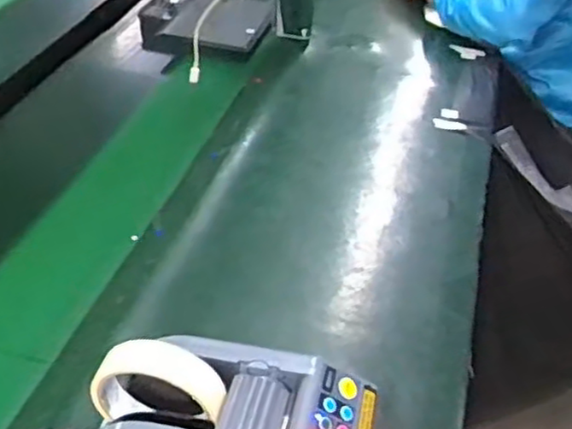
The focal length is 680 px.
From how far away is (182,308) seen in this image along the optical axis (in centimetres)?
69.2

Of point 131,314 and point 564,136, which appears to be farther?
point 564,136

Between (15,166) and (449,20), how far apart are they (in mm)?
827

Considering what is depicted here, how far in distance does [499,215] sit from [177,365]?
814mm

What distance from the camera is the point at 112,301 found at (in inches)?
27.71

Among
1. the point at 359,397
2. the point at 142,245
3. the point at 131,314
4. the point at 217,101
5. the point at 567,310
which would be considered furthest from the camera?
the point at 567,310

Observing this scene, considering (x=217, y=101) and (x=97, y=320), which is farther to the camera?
(x=217, y=101)

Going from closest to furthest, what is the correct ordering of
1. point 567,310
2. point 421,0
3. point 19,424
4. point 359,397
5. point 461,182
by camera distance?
point 359,397 → point 19,424 → point 461,182 → point 567,310 → point 421,0

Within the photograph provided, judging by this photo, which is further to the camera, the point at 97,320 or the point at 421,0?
the point at 421,0

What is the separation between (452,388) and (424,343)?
6.2 cm

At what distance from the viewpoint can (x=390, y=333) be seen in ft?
2.318

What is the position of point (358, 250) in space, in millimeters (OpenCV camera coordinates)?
(87, 44, 807)

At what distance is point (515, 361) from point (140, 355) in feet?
3.411

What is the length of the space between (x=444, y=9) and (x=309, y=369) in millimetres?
1008

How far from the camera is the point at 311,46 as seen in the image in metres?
1.218

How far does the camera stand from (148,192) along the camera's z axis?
2.871 feet

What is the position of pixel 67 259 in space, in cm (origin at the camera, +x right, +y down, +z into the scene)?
(-24.2, 5.1, 76.5)

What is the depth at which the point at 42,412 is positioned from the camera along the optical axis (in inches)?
23.99

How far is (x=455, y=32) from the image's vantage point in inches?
51.53

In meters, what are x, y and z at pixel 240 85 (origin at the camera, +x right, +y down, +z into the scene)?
(-0.072, -0.203, 1.094)

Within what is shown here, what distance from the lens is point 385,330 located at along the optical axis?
0.709 meters

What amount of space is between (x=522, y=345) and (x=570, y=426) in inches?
8.32

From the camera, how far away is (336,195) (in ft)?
2.772
